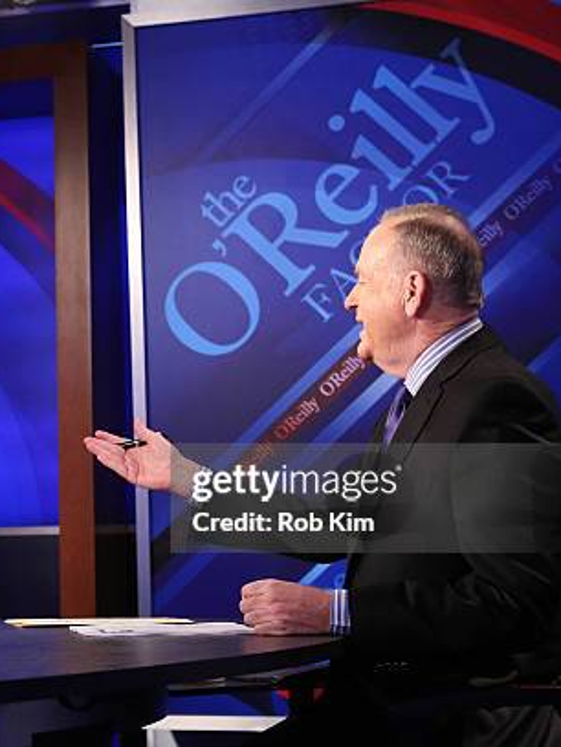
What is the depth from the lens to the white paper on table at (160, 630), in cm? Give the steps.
Edge pixels: (71, 632), (248, 627)
True size parallel to the image plane ~ 28.0 cm
Size in pixels = sqrt((248 - 71)**2 + (632 - 627)**2) = 177 px
Focal length ~ 1520 px
Depth = focal length * true size / size in pixels = 1520 * 28.0 / 177 = 240.5 cm
